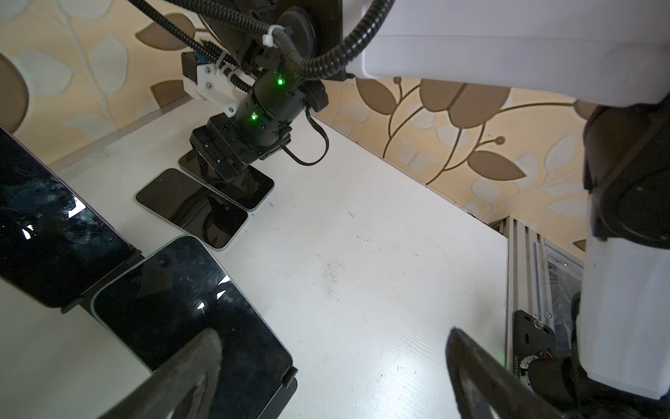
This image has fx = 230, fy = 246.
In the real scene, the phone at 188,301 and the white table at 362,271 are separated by 25.7 cm, point to point.
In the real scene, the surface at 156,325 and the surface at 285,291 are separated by 18.1 cm, point to point.
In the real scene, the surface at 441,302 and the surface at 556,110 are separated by 36.0 cm, point to point.
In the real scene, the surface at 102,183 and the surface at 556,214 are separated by 82.9 cm, point to point.
